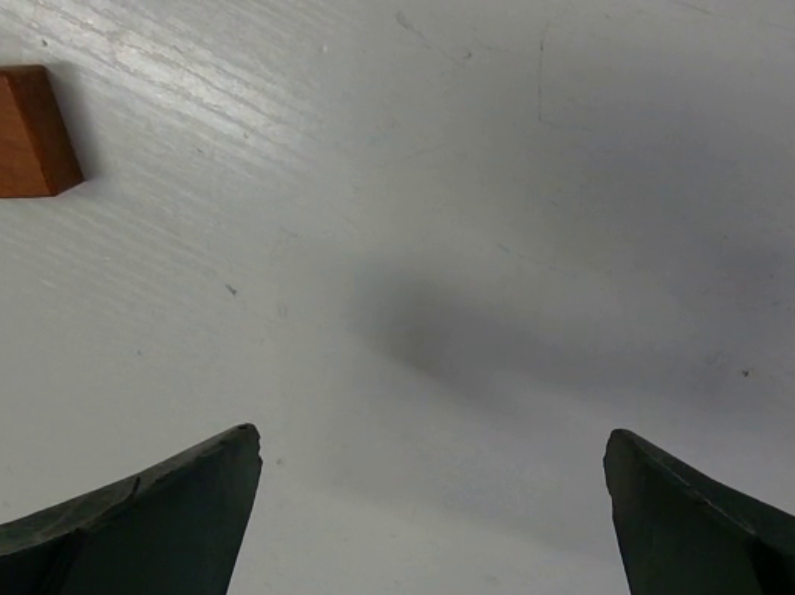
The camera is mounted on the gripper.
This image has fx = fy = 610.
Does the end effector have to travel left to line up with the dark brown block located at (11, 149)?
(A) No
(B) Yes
B
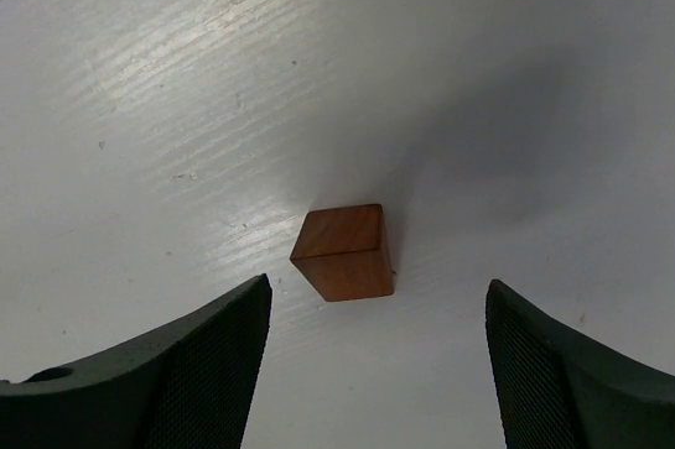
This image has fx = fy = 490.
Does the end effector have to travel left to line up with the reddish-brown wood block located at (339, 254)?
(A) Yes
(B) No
A
